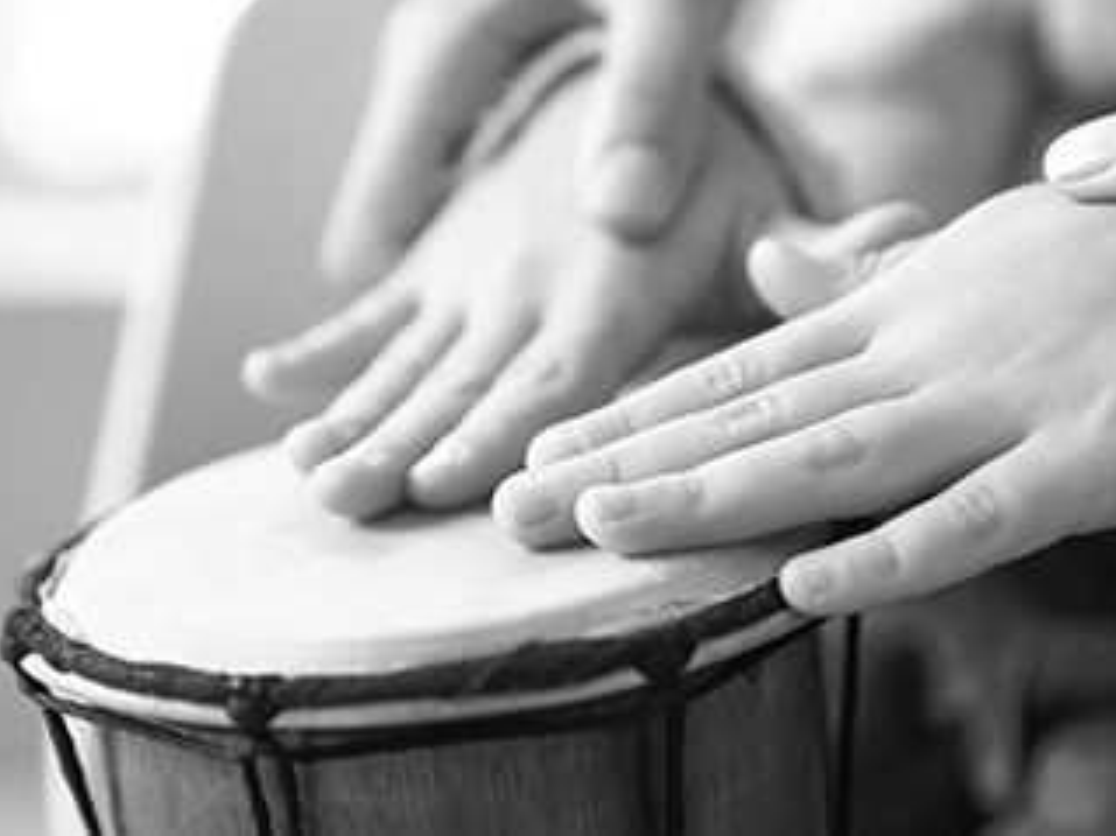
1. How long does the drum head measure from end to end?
0.133 metres
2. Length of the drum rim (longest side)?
0.137 metres
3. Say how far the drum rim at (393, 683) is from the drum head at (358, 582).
0.033 metres
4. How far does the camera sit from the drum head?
0.609 metres
